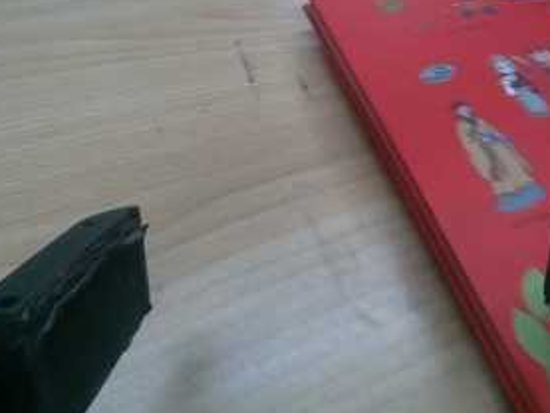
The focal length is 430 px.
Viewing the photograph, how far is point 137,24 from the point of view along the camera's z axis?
20.8cm

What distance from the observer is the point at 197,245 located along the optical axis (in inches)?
5.75

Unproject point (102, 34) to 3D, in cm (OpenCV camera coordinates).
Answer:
(-8.0, -8.0, 20.3)

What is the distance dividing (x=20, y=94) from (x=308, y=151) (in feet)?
0.399

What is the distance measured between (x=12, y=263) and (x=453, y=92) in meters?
0.161

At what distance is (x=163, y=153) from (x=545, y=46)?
0.158 metres

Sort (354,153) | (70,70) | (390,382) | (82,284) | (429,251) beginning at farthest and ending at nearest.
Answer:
(70,70), (354,153), (429,251), (390,382), (82,284)

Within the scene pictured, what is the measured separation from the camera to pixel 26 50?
197mm

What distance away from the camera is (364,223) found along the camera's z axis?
0.151m

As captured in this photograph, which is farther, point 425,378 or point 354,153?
point 354,153

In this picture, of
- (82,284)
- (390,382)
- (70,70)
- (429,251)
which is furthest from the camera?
(70,70)

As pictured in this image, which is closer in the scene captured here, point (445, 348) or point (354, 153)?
point (445, 348)

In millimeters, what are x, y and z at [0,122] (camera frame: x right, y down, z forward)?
(-107, -33, 174)

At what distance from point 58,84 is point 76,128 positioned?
28mm

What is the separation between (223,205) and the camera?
0.154 m

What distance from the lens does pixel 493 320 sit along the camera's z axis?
111mm

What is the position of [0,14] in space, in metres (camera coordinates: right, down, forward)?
(-0.130, -0.092, 0.210)

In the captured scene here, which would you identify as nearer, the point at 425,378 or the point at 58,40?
the point at 425,378

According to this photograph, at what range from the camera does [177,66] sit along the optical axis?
0.192m

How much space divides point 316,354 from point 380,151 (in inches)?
3.23

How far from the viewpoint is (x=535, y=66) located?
15.9cm

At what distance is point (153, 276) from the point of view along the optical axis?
140 millimetres
